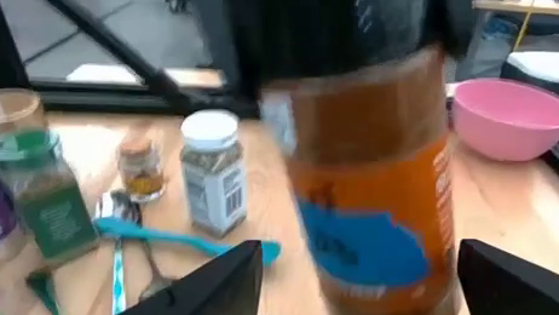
(1) Operator question: how far should I jog the arm left/right and up/down to center on the jar at (374,210) (inches)? No need to be exact. Just the number. Use signs: + is right and up.
Solution: [0, 1]
